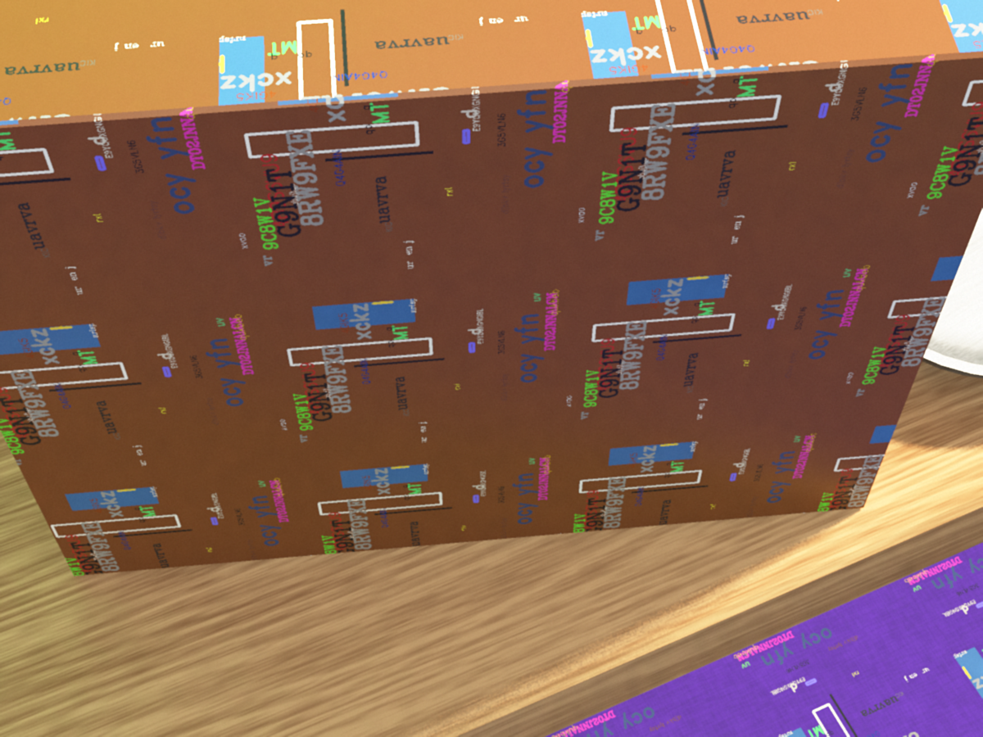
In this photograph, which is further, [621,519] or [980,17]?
[621,519]

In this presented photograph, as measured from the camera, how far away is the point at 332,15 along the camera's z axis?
26.6 centimetres

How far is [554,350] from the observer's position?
0.320m

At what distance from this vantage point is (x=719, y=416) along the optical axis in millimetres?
348

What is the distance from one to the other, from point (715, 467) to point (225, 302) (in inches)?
5.23

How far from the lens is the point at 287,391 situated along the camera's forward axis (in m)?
0.323

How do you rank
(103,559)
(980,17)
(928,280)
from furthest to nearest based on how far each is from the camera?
1. (103,559)
2. (928,280)
3. (980,17)

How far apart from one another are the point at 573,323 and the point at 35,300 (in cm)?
10.7

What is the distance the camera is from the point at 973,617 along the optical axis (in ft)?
4.320

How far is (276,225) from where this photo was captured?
0.915ft

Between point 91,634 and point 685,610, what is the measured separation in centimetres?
14.7

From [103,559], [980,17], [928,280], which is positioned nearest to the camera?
[980,17]

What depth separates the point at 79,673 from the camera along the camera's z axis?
0.367 m

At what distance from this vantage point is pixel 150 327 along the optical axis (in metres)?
0.300

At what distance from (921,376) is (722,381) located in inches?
4.08

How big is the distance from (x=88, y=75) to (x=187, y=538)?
0.145 metres

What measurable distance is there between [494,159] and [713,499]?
0.464ft

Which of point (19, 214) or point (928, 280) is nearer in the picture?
point (19, 214)

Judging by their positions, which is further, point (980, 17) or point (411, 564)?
point (411, 564)

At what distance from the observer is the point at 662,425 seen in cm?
34.9

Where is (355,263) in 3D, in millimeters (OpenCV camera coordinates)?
(-26, -20, 290)

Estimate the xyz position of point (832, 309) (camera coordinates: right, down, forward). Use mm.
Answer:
(71, -12, 317)

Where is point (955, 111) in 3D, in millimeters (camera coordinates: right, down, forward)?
(83, -46, 271)
